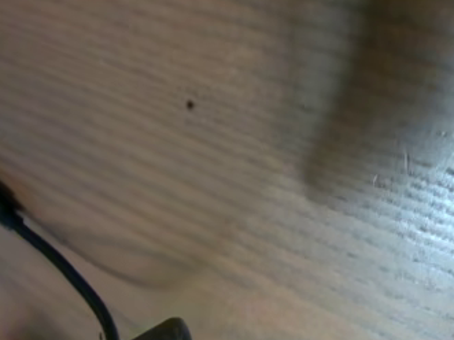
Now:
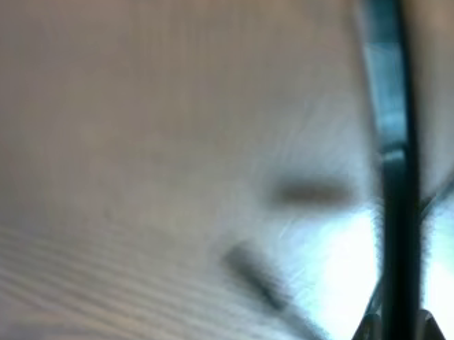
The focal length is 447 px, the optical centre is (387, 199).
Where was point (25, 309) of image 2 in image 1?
[43, 199]
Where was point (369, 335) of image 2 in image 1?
on the gripper
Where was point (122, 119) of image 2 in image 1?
out of view
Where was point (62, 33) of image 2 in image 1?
out of view
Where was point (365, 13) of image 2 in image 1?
out of view
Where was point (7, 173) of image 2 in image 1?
out of view
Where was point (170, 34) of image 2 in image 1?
out of view
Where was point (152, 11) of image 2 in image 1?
out of view
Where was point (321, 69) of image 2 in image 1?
out of view
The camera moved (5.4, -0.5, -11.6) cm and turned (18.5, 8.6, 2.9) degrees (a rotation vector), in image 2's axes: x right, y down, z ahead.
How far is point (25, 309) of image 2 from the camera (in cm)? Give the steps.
Same point in image 1: (43, 199)
Lens distortion: too large to triangulate
Depth ≈ 25.9 cm
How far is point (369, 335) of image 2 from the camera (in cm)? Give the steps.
Same point in image 1: it moves with the camera, so can't triangulate
Depth ≈ 8.4 cm
